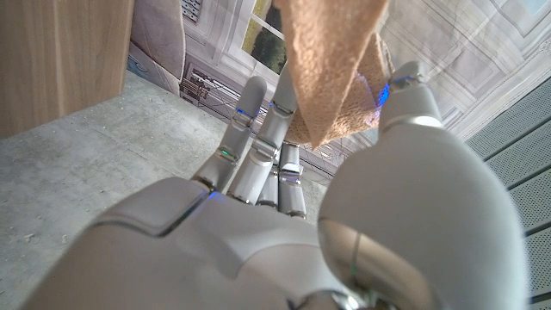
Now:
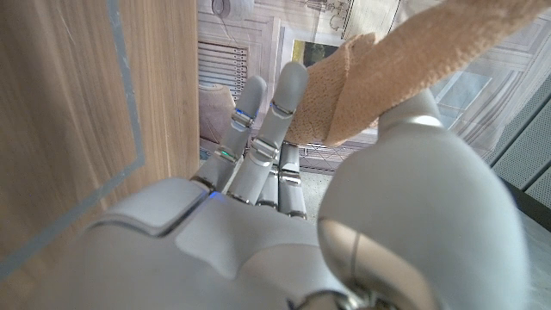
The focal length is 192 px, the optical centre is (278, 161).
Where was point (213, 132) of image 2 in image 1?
[148, 41]
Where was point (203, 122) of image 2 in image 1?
[137, 23]
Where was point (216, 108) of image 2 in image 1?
[157, 12]
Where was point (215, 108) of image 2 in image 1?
[156, 12]
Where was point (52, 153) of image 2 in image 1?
out of view
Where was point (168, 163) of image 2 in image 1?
[57, 39]
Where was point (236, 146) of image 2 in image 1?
moved
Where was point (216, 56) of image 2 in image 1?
out of view
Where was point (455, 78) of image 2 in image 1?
hidden
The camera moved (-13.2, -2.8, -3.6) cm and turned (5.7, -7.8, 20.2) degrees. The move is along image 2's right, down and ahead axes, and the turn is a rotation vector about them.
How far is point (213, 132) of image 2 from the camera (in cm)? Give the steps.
In image 1: (148, 41)
Lens distortion: small, but non-square pixels can throw off triangulation
Depth by eye ≈ 60.6 cm
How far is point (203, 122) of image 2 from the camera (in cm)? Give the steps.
In image 1: (137, 23)
Lens distortion: small, but non-square pixels can throw off triangulation
Depth by eye ≈ 59.3 cm
